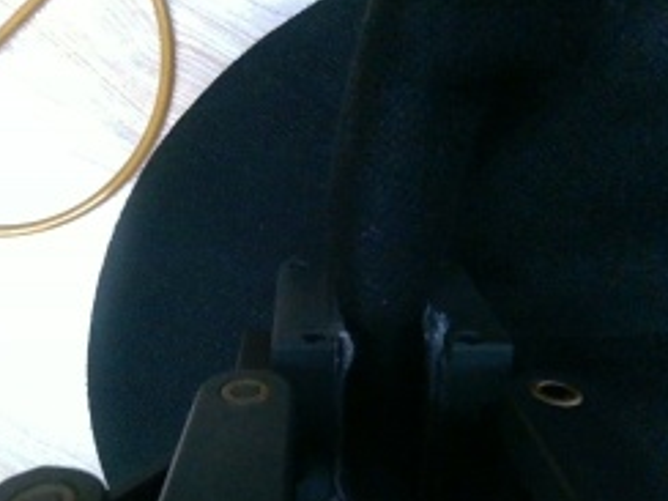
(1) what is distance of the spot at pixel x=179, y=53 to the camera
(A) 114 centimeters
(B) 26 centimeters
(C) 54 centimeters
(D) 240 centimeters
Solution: (B) 26 centimeters
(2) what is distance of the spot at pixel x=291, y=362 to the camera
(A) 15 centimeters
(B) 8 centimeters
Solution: (B) 8 centimeters
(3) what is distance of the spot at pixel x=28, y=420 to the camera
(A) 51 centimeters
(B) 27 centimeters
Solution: (B) 27 centimeters
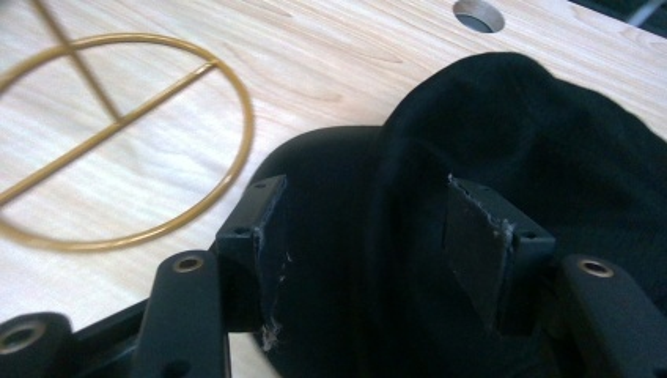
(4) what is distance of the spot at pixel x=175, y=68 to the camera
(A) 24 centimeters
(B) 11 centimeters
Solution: (A) 24 centimeters
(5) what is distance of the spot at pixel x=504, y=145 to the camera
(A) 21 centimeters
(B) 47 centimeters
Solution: (A) 21 centimeters
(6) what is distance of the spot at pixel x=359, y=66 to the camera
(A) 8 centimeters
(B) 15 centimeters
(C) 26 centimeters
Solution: (C) 26 centimeters
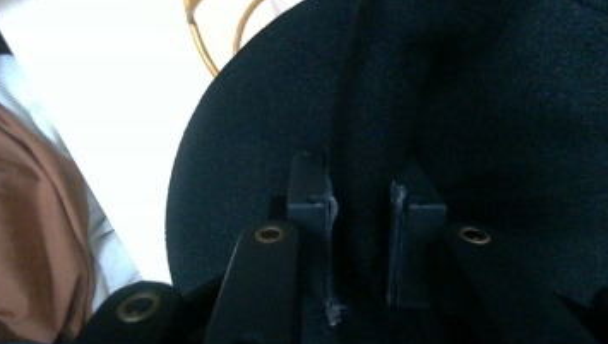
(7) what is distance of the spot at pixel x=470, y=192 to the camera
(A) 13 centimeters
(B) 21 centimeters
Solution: (A) 13 centimeters
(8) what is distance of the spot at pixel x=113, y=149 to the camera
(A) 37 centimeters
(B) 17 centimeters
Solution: (A) 37 centimeters
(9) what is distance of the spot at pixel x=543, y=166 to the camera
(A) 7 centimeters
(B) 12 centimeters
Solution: (B) 12 centimeters
